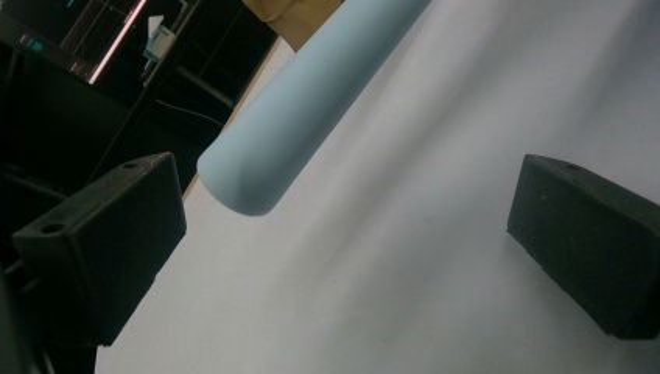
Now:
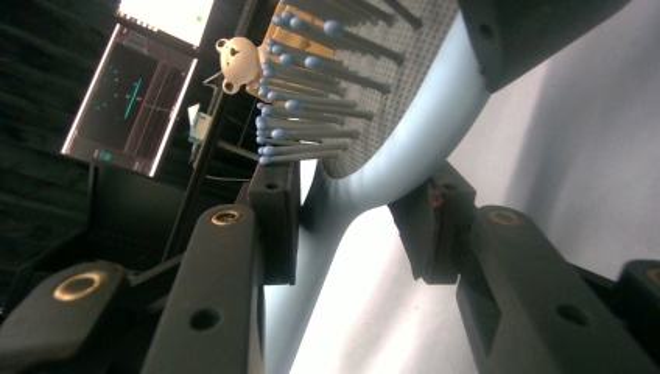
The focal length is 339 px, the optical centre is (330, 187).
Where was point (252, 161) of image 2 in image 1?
[213, 98]
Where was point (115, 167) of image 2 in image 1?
[46, 62]
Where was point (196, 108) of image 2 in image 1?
[159, 20]
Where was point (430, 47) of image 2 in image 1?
moved
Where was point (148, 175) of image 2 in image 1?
[87, 81]
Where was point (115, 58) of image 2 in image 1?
out of view
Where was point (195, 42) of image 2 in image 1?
out of view
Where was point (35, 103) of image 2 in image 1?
out of view
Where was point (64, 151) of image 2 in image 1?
out of view
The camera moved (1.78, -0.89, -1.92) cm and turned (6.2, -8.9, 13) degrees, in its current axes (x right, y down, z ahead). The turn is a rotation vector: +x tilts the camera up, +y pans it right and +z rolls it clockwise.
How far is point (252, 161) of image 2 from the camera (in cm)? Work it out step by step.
Same point in image 1: (213, 98)
Lens distortion: small
Without the rotation = (213, 98) rotated by (-6.2, 8.9, -13) degrees = (259, 160)
Disparity in x = 259 - 252 = 7 px, too small to triangulate
Depth ≈ 170.0 cm
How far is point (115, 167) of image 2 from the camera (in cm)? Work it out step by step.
Same point in image 1: (46, 62)
Lens distortion: small
Without the rotation = (46, 62) rotated by (-6.2, 8.9, -13) degrees = (117, 165)
Disparity in x = 117 - 115 = 2 px, too small to triangulate
Depth ≈ 142.2 cm
